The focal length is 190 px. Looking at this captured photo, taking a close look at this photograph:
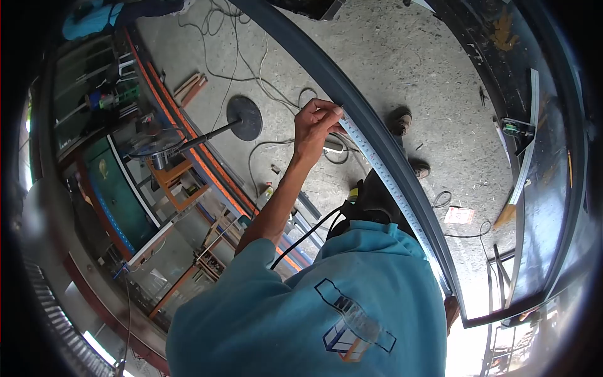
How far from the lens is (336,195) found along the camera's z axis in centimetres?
146.9

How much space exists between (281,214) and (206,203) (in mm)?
2706

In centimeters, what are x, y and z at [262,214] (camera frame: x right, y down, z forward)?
(-8.2, 5.3, 34.3)

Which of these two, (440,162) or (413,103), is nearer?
(413,103)

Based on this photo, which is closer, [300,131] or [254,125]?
[300,131]

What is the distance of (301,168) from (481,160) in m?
1.187

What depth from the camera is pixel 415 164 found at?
102.6 centimetres

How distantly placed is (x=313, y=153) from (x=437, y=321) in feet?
1.149

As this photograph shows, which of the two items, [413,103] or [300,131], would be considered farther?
[413,103]

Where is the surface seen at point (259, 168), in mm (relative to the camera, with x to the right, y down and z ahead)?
(-421, -152, 1658)

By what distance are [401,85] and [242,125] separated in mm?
1189

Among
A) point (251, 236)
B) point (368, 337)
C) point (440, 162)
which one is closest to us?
point (368, 337)

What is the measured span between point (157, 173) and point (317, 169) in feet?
5.686

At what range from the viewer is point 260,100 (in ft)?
4.216

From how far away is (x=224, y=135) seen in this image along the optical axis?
179.6 centimetres

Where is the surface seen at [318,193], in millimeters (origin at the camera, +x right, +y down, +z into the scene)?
(83, 68, 1559)

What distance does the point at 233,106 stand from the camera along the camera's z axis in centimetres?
137.2

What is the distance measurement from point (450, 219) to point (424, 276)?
119.6cm

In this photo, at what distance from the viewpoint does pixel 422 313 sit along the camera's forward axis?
0.199m

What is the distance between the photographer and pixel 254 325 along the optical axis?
0.127 m

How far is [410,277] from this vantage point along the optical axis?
10.21 inches

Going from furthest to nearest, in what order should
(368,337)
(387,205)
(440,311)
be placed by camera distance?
(387,205), (440,311), (368,337)

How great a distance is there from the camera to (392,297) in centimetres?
21.1
